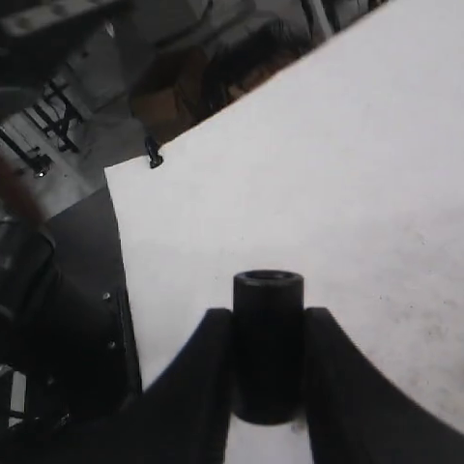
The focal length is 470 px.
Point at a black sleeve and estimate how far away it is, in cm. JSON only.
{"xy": [268, 338], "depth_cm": 10.8}
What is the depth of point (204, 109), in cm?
214.5
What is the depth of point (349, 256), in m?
0.457
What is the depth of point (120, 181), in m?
0.725
